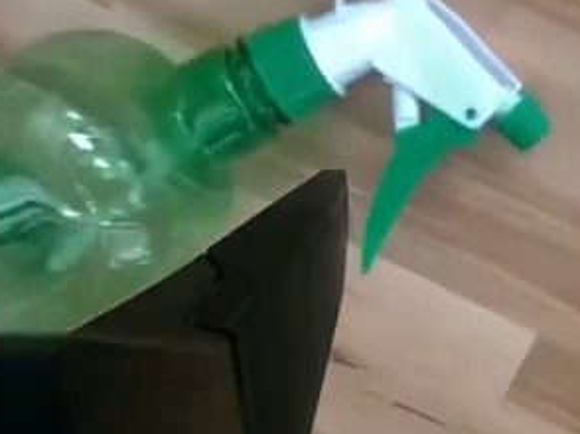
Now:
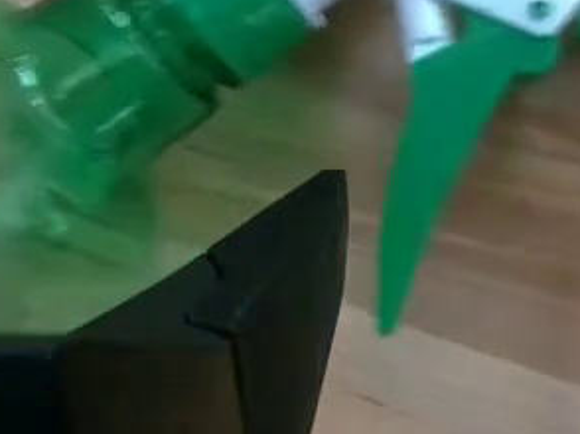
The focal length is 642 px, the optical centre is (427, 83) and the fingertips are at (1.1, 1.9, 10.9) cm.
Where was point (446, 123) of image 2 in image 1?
[412, 167]
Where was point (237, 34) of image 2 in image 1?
[293, 101]
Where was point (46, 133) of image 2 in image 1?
[181, 137]
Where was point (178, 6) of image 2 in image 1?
[263, 84]
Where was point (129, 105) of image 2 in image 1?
[231, 133]
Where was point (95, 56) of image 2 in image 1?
[215, 100]
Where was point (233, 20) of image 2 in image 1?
[292, 94]
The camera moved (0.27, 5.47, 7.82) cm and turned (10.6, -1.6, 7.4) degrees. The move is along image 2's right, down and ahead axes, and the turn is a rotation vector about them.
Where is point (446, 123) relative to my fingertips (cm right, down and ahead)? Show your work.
In image 1: (412, 167)
Lens distortion: small
With the camera's turn undone = (412, 167) rotated by (-10.6, 1.6, -7.4) degrees = (449, 292)
Parallax in y = 292 - 123 = 169 px
Pixels from centre = 292 - 83 = 209 px
Depth = (focal length · move down - pixels from centre · move ahead) / parallax = (642 · 5.47 - 209 · 7.82) / 169 = (3511.74 - 1634.38) / 169 = 1877.36 / 169 = 11.1 cm
Right of the camera = (x - centre x) · depth / focal length = (446 - 427) · 11.1 / 642 = 0.3 cm
Down from the camera = (y - centre y) · depth / focal length = (123 - 83) · 11.1 / 642 = 0.7 cm
From the fingertips = (right, down, depth) - fingertips = (0.3, 0.7, 11.1) - (1.1, 1.9, 10.9) = (-0.8, -1.2, 0.2) cm
Between the fingers? maybe
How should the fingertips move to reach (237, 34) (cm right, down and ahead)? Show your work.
In image 1: (293, 101)
Lens distortion: small
With the camera's turn undone = (293, 101) rotated by (-10.6, 1.6, -7.4) degrees = (320, 238)
Parallax in y = 238 - 34 = 204 px
Pixels from centre = 238 - 83 = 155 px
Depth = (focal length · move down - pixels from centre · move ahead) / parallax = (642 · 5.47 - 155 · 7.82) / 204 = (3511.74 - 1212.1) / 204 = 2299.64 / 204 = 11.3 cm
Right of the camera = (x - centre x) · depth / focal length = (237 - 427) · 11.3 / 642 = -3.3 cm
Down from the camera = (y - centre y) · depth / focal length = (34 - 83) · 11.3 / 642 = -0.9 cm
From the fingertips = (right, down, depth) - fingertips = (-3.3, -0.9, 11.3) - (1.1, 1.9, 10.9) = (-4.4, -2.8, 0.4) cm
Between the fingers? no
